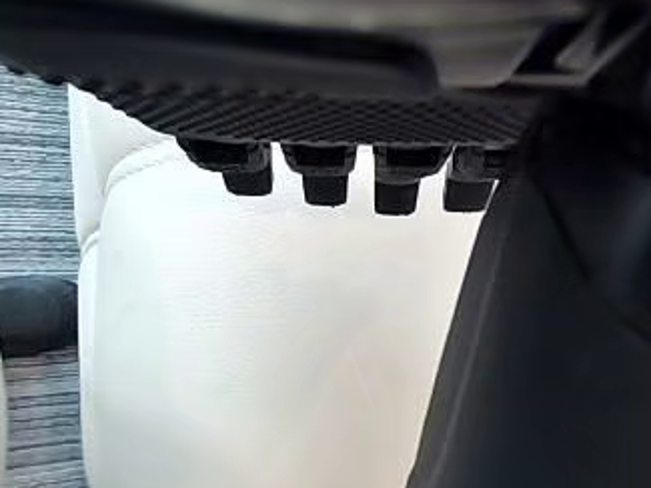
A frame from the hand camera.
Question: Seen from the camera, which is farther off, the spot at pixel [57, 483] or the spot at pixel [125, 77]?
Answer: spot at pixel [57, 483]

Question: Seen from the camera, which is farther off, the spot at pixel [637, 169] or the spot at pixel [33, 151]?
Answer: spot at pixel [33, 151]

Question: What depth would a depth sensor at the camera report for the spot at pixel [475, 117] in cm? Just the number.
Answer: 6.8

